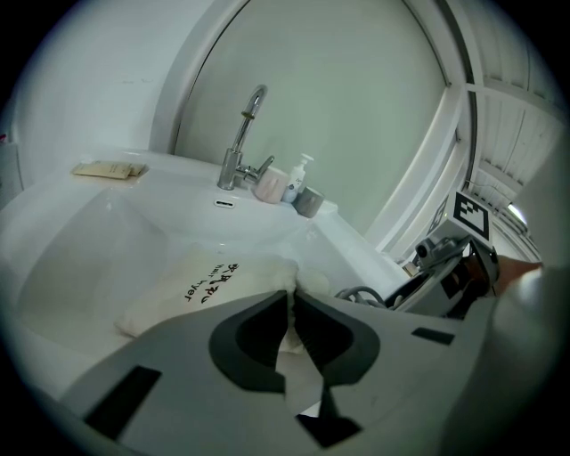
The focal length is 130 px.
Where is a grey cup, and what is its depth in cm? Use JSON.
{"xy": [310, 202], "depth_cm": 44.8}
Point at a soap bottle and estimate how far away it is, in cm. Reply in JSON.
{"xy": [301, 176], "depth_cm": 41.6}
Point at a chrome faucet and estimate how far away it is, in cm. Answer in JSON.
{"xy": [240, 134], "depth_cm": 27.9}
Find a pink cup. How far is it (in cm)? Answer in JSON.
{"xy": [272, 183], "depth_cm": 35.3}
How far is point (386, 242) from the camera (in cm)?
129.2
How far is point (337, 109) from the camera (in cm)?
48.9
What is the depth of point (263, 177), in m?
0.352
